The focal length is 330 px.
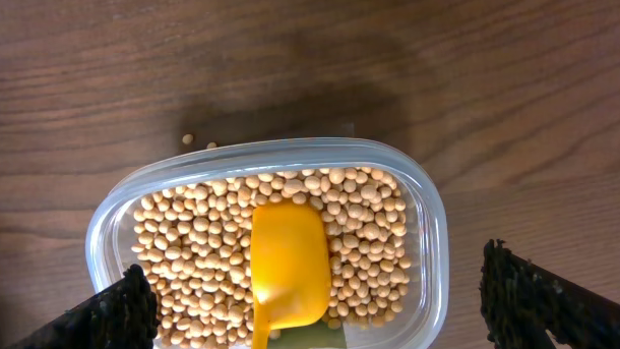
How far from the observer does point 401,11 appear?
18.9 cm

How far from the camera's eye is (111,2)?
182 millimetres

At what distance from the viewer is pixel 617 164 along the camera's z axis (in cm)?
21.8

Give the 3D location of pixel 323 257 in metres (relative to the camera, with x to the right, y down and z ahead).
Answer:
(0.007, 0.040, 0.159)

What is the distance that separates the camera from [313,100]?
201mm

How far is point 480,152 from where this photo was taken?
0.213 meters

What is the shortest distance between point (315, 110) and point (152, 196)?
0.341 ft

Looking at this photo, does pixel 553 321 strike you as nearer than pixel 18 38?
Yes

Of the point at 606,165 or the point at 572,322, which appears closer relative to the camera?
the point at 572,322

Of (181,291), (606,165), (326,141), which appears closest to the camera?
(326,141)

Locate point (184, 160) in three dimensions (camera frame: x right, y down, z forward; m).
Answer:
(-0.054, -0.006, 0.142)

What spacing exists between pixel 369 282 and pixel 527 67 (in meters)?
0.160

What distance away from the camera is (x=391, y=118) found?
0.205 meters

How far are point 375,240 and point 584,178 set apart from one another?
162mm

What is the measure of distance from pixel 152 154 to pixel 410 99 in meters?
0.164

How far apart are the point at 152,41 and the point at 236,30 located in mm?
49

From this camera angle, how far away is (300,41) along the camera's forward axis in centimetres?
19.1

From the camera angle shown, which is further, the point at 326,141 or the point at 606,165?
the point at 606,165

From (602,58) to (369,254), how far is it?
18.7 cm

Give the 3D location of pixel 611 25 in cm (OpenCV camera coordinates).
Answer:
(17.8, -8.8, 19.5)

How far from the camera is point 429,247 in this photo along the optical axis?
0.500 feet

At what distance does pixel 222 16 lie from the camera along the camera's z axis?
0.186 meters

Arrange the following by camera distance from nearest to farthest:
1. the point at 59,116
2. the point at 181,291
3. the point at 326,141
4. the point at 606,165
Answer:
1. the point at 326,141
2. the point at 181,291
3. the point at 59,116
4. the point at 606,165
